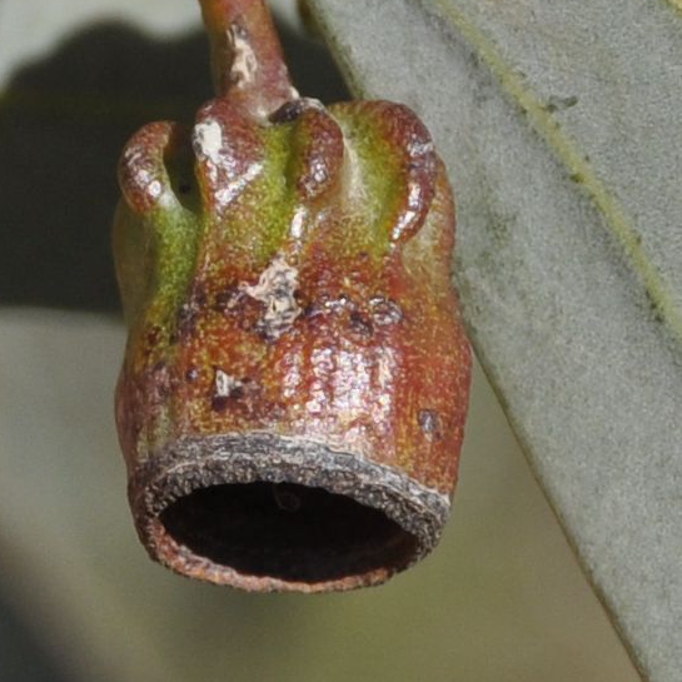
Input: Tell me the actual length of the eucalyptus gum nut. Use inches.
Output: around 0.6 in
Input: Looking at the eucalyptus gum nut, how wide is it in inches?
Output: around 0.4 in
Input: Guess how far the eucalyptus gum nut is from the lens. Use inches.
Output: around 3.3 in
